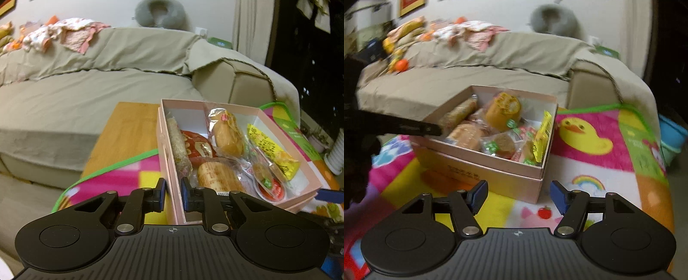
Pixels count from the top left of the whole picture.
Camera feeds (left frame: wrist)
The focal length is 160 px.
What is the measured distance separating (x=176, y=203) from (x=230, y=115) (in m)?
0.16

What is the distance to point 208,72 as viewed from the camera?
0.57 metres

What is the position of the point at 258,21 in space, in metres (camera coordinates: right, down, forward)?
(0.442, -0.620, 0.563)

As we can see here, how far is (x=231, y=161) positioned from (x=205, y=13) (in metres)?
1.18

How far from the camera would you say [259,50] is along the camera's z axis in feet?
2.10

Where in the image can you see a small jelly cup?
(278, 192)

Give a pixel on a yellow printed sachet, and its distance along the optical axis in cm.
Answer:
[272,149], 21.1 cm

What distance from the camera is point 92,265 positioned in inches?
1.38

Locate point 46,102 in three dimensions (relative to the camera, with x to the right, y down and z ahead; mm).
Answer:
(-505, -156, 478)

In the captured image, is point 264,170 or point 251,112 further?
point 251,112

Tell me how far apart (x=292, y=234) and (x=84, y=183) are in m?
0.21

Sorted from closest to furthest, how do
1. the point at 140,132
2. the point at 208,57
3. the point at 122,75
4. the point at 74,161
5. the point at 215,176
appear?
1. the point at 215,176
2. the point at 140,132
3. the point at 74,161
4. the point at 208,57
5. the point at 122,75

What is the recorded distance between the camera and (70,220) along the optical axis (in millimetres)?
55

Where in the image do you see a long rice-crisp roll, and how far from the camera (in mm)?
[178,144], 190 mm

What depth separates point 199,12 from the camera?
2.836 ft

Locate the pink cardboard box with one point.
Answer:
[170, 155]

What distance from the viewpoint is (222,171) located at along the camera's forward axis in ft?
0.57

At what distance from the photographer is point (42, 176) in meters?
0.53

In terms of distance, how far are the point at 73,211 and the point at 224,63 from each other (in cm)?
51.2

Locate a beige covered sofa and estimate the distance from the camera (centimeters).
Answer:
(97, 86), 60.1 centimeters

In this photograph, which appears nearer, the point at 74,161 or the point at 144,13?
the point at 74,161

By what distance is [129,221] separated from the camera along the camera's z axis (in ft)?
0.20

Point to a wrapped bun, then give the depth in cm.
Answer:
(229, 136), 20.9 cm
